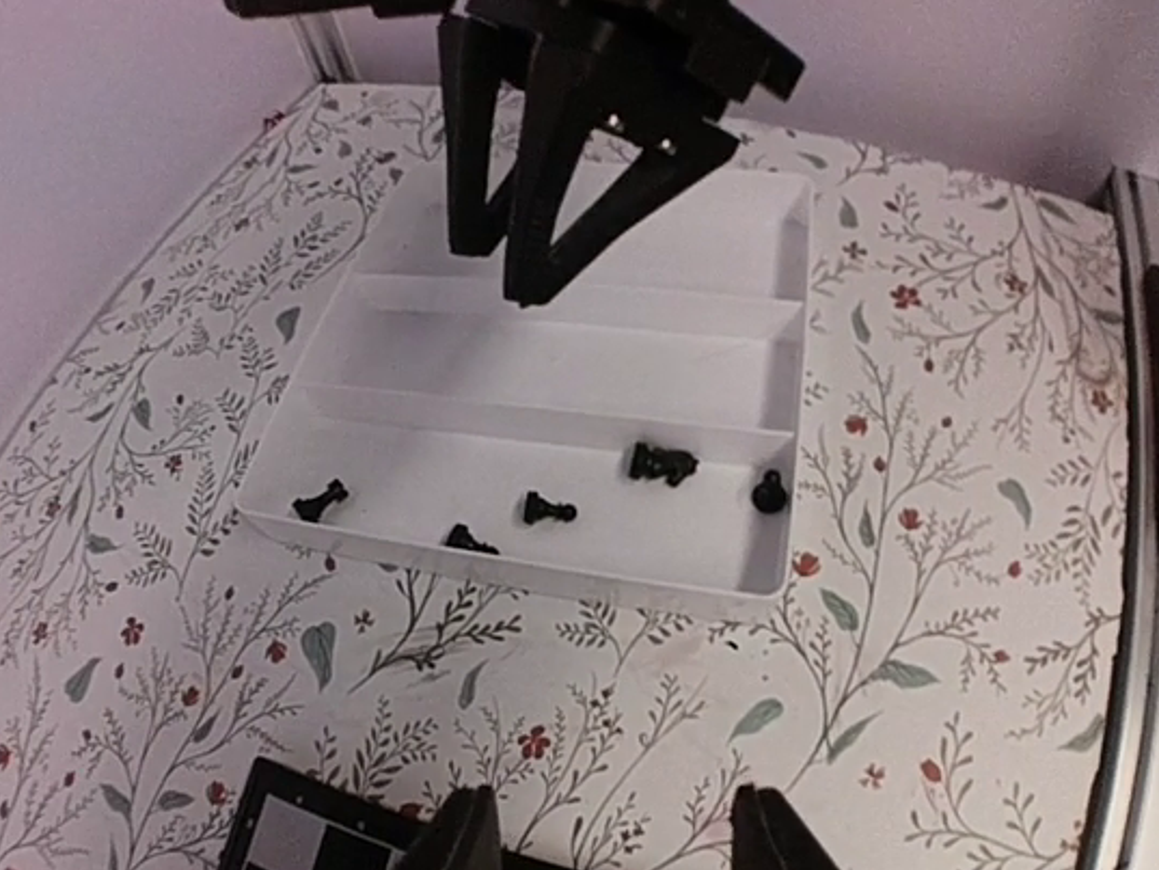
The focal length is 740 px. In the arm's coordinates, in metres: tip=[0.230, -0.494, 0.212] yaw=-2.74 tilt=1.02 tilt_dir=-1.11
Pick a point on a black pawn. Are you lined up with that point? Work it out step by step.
Black pawn: at (771, 495)
Going straight down, the gripper lands at: (665, 852)
Gap right in the picture ≈ 0.053 m
Gap up in the picture ≈ 0.155 m
Picture right, in the arm's axes = (cos(yaw), sin(yaw)) = (cos(-2.74), sin(-2.74)) = (-0.920, -0.391)
Picture up, in the arm's axes = (-sin(yaw), cos(yaw)) = (0.391, -0.920)
Move = gap right · picture right + gap up · picture up = 0.053 · (-0.920, -0.391) + 0.155 · (0.391, -0.920) = (0.012, -0.163) m
Goal = tip + move = (0.230, -0.494) + (0.012, -0.163) = (0.242, -0.657) m
Distance to move = √(0.012² + (-0.163)²) = 0.163 m
Lined up (within 0.02 m)? 0.163 ≥ 0.02, so no
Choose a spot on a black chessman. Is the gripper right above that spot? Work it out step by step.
Black chessman: at (655, 463)
Going straight down, the gripper lands at: (665, 852)
Gap right in the picture ≈ -0.001 m
Gap up in the picture ≈ 0.174 m
Picture right, in the arm's axes = (cos(yaw), sin(yaw)) = (cos(-2.74), sin(-2.74)) = (-0.920, -0.391)
Picture up, in the arm's axes = (-sin(yaw), cos(yaw)) = (0.391, -0.920)
Move = gap right · picture right + gap up · picture up = -0.001 · (-0.920, -0.391) + 0.174 · (0.391, -0.920) = (0.069, -0.160) m
Goal = tip + move = (0.230, -0.494) + (0.069, -0.160) = (0.299, -0.654) m
Distance to move = √(0.069² + (-0.160)²) = 0.174 m
Lined up (within 0.02 m)? 0.174 ≥ 0.02, so no
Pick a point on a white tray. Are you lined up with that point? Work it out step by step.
White tray: at (450, 402)
Going straight down, the gripper lands at: (665, 852)
Gap right in the picture ≈ -0.103 m
Gap up in the picture ≈ 0.210 m
Picture right, in the arm's axes = (cos(yaw), sin(yaw)) = (cos(-2.74), sin(-2.74)) = (-0.920, -0.391)
Picture up, in the arm's axes = (-sin(yaw), cos(yaw)) = (0.391, -0.920)
Move = gap right · picture right + gap up · picture up = -0.103 · (-0.920, -0.391) + 0.210 · (0.391, -0.920) = (0.177, -0.153) m
Goal = tip + move = (0.230, -0.494) + (0.177, -0.153) = (0.407, -0.647) m
Distance to move = √(0.177² + (-0.153)²) = 0.234 m
Lined up (within 0.02 m)? 0.234 ≥ 0.02, so no
